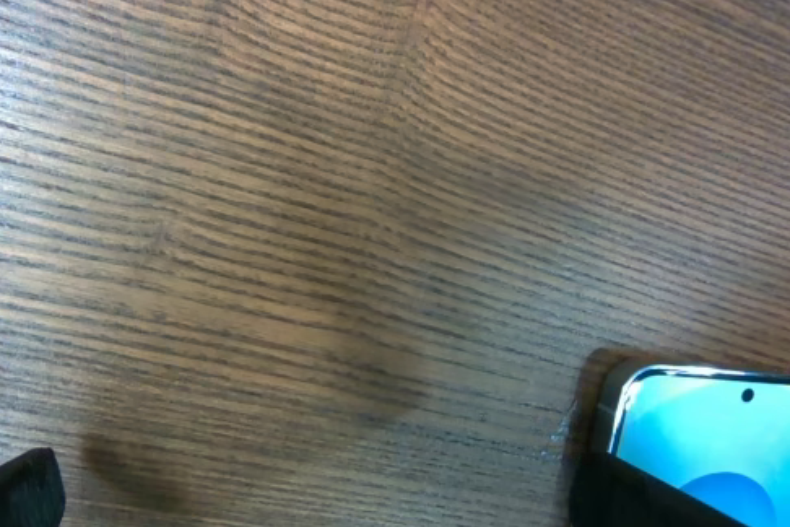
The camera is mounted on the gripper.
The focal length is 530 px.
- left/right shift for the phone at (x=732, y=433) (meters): right 0.10
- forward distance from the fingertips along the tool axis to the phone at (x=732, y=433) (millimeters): 30
